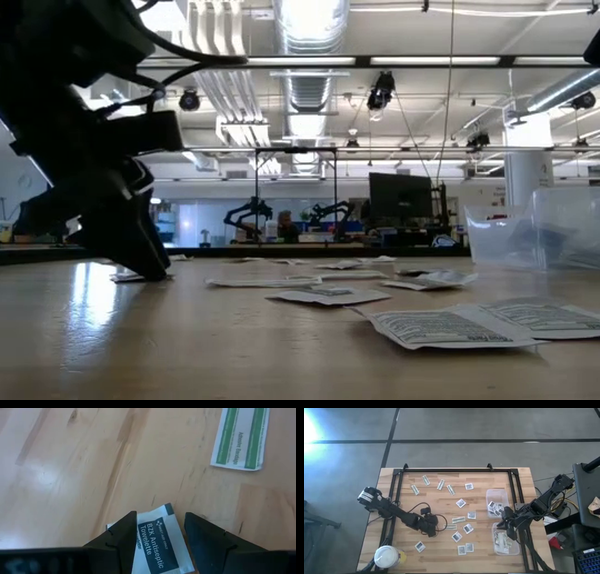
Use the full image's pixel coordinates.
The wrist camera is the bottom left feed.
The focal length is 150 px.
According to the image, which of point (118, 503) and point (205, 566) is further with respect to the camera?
point (118, 503)

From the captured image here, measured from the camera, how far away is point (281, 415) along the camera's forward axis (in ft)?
0.33

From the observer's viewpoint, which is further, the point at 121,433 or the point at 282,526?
the point at 121,433

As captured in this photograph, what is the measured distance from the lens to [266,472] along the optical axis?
0.10m

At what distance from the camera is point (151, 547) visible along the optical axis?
0.10 m

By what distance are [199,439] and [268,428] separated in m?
0.04

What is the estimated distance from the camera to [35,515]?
12.8 centimetres

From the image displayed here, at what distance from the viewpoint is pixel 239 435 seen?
104 mm

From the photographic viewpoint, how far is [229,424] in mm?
107

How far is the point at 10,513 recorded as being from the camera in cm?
13.5

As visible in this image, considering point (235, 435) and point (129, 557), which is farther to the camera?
point (235, 435)

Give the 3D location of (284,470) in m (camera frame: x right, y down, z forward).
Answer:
(0.085, -0.014, 0.093)

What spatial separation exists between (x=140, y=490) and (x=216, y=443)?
0.06m

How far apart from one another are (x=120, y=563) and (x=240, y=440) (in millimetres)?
108

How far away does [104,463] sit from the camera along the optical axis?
0.407ft

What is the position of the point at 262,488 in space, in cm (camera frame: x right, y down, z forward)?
(7.2, -0.2, 9.4)

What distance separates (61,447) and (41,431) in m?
0.04
